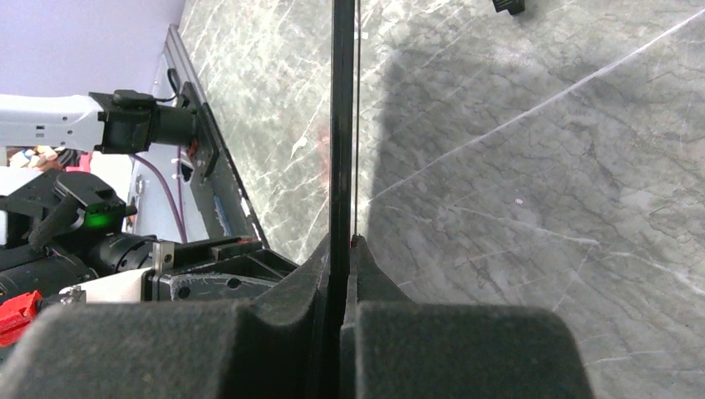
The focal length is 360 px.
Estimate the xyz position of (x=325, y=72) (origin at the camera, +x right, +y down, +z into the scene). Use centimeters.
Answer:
(-3.4, -12.6, 36.4)

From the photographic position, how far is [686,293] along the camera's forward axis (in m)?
0.164

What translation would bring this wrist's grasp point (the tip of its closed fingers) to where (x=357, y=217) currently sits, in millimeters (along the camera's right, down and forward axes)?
(4, -2, 167)

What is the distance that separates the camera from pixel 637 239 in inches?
7.00

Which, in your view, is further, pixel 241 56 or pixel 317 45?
pixel 241 56

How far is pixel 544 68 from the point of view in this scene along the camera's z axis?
21.2cm

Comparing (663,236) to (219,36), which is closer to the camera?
(663,236)

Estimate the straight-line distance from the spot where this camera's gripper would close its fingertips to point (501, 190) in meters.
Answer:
0.127

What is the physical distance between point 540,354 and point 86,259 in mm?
352

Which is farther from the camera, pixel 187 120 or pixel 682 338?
pixel 187 120

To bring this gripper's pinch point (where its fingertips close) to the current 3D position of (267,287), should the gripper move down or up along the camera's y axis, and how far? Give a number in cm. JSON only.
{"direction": "down", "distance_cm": 4.3}

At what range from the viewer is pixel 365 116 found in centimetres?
32.0

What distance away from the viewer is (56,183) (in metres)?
0.297

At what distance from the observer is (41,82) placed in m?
0.705

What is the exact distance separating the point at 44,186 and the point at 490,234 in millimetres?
355

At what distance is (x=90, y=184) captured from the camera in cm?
31.0

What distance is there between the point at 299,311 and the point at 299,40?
1.267 feet

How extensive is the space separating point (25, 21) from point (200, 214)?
1.547 ft

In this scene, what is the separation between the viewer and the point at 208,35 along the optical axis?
596 millimetres

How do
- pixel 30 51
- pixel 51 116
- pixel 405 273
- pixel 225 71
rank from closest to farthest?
pixel 405 273
pixel 51 116
pixel 225 71
pixel 30 51

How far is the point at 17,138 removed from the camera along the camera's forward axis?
0.414m

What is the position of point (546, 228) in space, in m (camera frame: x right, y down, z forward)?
(0.109, 0.018, 0.209)

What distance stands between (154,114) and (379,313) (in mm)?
604

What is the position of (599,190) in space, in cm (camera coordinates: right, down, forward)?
(12.8, -0.4, 19.0)

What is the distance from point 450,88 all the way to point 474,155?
54 millimetres

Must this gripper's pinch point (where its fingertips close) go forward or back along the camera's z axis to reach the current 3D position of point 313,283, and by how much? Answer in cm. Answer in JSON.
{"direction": "back", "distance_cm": 5.8}

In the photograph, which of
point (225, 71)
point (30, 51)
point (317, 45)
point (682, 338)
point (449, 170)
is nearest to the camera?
point (682, 338)
